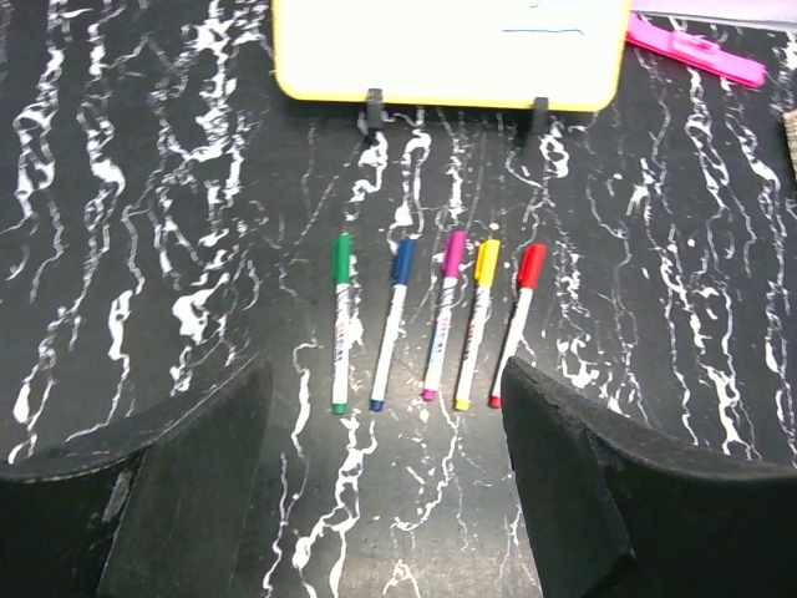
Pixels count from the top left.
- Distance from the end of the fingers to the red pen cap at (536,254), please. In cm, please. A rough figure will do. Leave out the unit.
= 30
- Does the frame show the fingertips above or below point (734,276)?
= Below.
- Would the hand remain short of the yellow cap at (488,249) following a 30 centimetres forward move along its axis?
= No.
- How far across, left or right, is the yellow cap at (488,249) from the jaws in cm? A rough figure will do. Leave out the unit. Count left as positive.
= -8
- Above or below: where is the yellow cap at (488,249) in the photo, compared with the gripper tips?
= Above.
